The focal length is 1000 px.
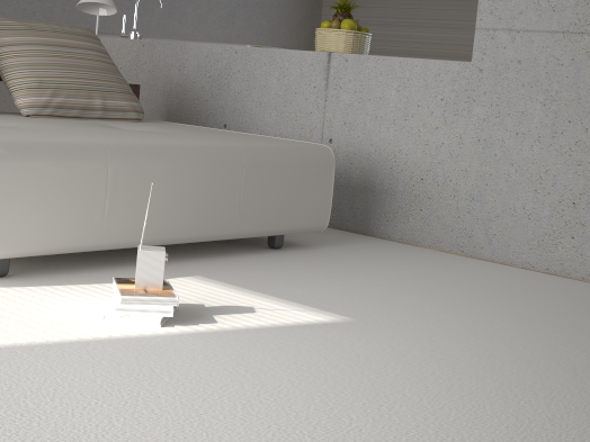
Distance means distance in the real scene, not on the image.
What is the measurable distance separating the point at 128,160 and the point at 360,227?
6.64 ft

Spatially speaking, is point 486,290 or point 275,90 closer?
point 486,290

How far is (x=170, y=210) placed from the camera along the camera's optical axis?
416 centimetres

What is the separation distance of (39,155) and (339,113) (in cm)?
244

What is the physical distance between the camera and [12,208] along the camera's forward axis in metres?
3.56

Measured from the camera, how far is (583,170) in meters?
4.79

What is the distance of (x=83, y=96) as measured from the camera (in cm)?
517

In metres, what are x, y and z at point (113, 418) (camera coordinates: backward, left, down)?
(-2.34, 0.42, 0.46)

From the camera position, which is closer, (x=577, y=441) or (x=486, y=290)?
(x=577, y=441)

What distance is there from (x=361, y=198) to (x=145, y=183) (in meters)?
1.89

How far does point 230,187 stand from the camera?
14.5 feet

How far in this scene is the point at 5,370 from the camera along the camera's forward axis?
8.57 ft

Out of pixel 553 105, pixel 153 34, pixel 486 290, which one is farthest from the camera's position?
pixel 153 34

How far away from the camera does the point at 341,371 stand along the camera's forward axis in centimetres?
290

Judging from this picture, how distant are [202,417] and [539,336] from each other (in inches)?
63.1

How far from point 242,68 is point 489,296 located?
2614 mm

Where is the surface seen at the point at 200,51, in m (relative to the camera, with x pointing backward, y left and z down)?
(-6.42, 0.61, -1.10)

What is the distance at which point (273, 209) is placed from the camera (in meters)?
4.66

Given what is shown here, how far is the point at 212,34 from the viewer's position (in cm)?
971

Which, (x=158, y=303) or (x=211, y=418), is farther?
(x=158, y=303)

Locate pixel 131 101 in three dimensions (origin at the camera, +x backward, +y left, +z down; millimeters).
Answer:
(-5415, 895, -653)

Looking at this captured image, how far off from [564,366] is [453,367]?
404 mm

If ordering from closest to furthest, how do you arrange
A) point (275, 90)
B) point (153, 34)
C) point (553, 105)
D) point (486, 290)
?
point (486, 290)
point (553, 105)
point (275, 90)
point (153, 34)
